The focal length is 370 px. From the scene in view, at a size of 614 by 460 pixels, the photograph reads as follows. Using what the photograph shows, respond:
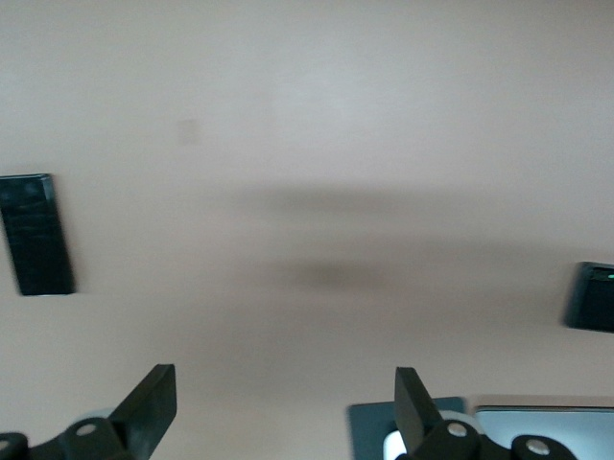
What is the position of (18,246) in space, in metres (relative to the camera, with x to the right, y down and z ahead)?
(-0.373, 0.016, 0.472)

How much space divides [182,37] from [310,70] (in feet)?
0.477

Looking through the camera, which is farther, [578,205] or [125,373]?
[125,373]

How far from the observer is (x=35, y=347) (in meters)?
0.518

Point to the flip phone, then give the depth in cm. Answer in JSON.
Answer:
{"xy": [591, 298], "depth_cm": 45.3}

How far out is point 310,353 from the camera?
0.495m

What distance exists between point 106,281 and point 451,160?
0.458 meters

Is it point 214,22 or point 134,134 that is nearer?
point 214,22

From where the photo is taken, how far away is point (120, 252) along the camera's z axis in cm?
47.6

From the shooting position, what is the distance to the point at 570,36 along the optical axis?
1.260 ft

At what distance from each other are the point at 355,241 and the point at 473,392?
10.41 inches

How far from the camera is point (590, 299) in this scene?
45.3 cm

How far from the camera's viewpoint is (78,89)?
0.428 m

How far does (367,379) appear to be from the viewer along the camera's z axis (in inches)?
19.67

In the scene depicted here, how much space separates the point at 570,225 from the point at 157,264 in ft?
1.659

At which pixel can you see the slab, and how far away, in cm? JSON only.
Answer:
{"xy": [35, 246], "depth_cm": 47.1}

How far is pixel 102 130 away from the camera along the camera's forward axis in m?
0.439

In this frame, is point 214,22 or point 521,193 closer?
point 214,22

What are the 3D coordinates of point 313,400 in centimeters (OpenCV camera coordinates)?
(0.4, 23.0, 51.3)
